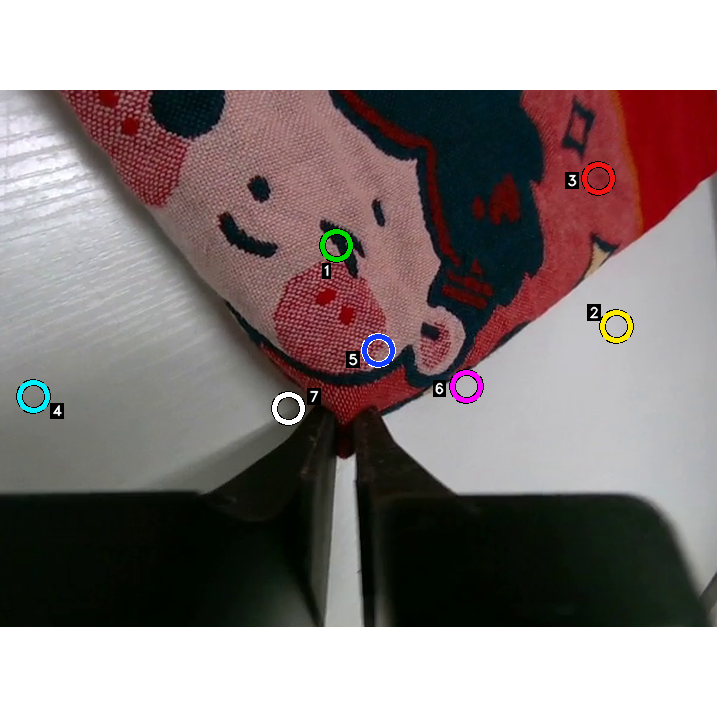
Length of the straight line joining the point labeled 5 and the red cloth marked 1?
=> About 30 mm, straight-line.
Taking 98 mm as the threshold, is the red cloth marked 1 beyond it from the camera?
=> Yes.
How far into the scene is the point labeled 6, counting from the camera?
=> The point labeled 6 sits about 192 mm away.
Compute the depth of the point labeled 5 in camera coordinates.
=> That's 131 mm.
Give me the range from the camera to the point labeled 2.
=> I'd estimate 249 mm.
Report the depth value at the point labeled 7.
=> It's roughly 150 mm from the lens.
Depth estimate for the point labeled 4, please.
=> 114 mm or so.
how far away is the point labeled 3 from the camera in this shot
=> About 187 mm.
